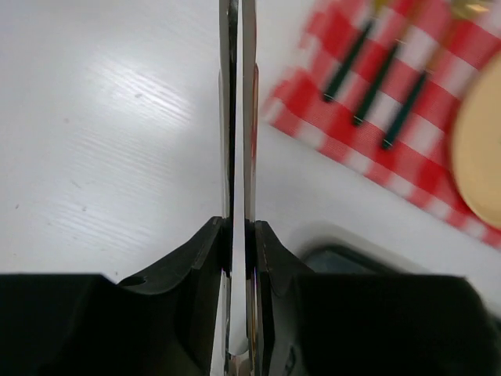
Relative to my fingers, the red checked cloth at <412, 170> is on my right.
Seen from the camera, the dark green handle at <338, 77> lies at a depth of 284 millimetres.
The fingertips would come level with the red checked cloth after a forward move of 135 millimetres.
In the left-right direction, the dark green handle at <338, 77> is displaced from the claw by 86 millimetres right.
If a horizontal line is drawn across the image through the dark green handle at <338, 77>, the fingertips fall below it.
